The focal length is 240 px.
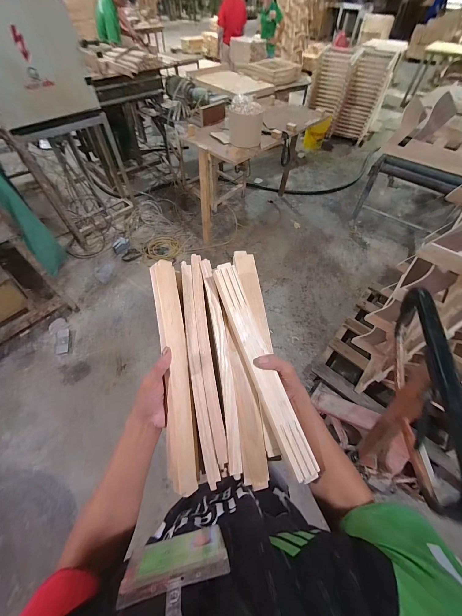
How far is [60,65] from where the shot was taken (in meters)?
1.40

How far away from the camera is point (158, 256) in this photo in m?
2.17

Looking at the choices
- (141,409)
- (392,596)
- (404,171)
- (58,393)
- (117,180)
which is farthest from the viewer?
(117,180)

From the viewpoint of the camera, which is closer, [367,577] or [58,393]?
[367,577]

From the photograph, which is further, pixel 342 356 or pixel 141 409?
pixel 342 356

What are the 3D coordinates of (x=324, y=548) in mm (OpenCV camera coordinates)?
(96, 245, 240)

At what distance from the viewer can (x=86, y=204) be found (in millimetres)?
2070

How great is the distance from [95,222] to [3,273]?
94.5 centimetres

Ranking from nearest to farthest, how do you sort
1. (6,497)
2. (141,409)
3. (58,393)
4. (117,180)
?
(141,409), (6,497), (58,393), (117,180)

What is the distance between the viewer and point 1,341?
61.88 inches

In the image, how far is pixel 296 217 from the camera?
2.59m

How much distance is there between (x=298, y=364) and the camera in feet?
5.31

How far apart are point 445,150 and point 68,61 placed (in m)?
2.58

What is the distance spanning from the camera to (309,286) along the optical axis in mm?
2045

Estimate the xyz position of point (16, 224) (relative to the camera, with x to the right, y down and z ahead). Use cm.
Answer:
(-123.7, -48.1, 135.9)

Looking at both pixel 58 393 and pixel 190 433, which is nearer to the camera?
pixel 190 433

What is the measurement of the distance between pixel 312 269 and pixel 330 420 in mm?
1283

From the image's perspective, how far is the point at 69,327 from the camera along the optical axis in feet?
5.64

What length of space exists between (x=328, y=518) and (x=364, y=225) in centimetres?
270.0

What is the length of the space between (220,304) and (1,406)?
5.763 feet

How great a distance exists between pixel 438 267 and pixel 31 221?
2124mm

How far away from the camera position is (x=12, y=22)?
1.16 m

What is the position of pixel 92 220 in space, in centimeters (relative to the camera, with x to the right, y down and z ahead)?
(-127.1, -79.9, 216.1)
